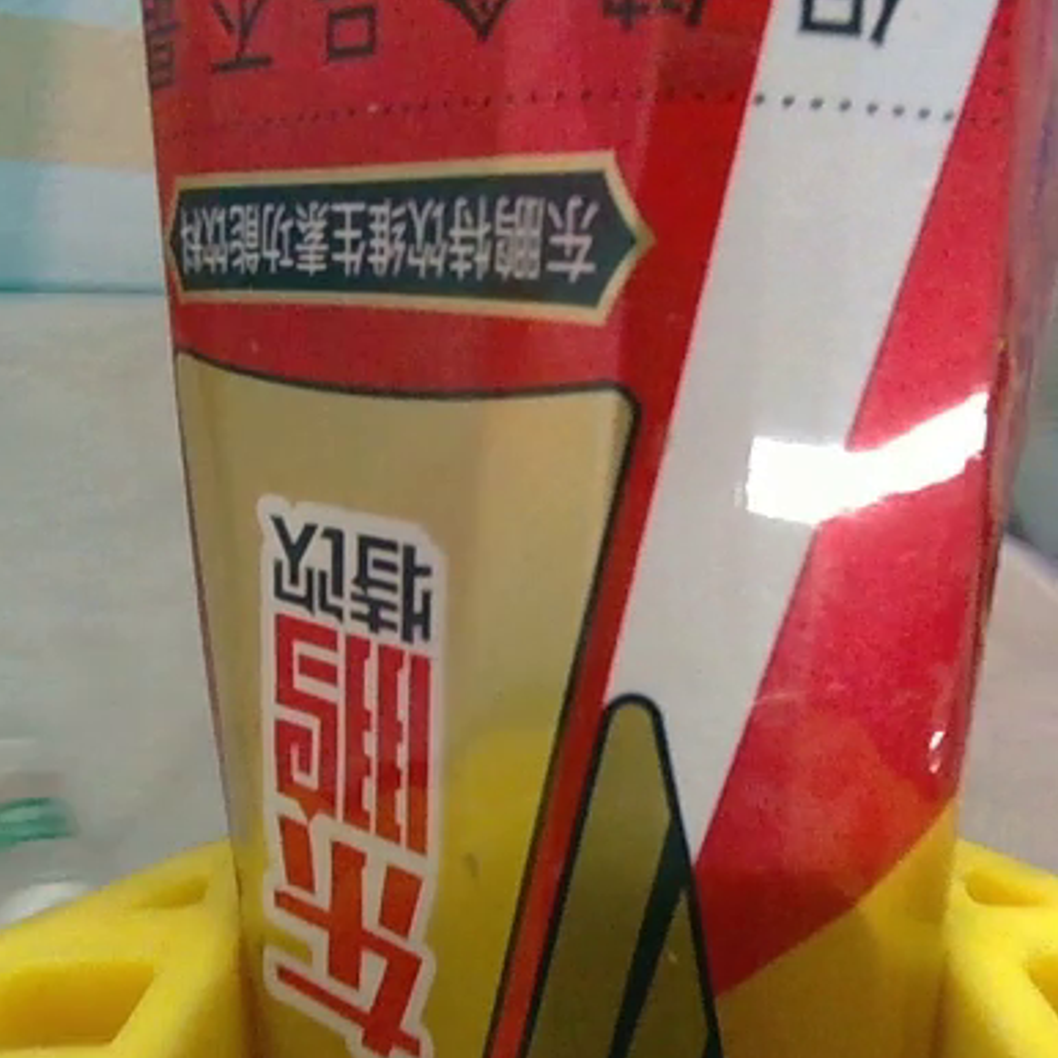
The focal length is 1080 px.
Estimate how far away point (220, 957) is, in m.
0.070
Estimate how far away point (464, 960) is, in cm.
6.9
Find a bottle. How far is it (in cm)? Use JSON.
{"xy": [541, 382], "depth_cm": 6.2}
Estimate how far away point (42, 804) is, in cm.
46.6
